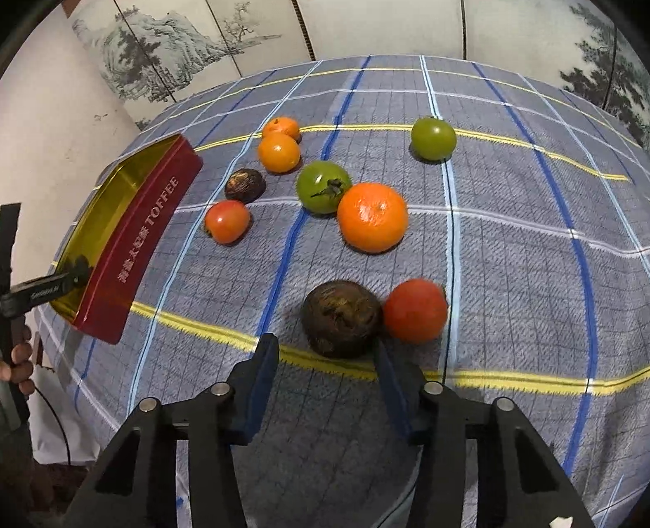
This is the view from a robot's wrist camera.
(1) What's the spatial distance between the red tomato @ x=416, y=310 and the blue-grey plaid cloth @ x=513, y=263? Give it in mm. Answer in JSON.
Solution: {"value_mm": 83}
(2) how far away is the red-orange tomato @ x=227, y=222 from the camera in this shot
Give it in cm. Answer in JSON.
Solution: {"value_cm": 16.7}
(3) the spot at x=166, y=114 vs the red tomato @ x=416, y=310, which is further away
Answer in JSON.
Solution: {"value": "spot at x=166, y=114"}
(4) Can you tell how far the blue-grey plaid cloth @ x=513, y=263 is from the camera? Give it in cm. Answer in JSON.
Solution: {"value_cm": 12.7}
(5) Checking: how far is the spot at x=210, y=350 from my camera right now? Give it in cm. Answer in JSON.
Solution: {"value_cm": 14.3}
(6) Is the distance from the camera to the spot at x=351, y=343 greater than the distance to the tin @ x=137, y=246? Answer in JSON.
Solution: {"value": false}
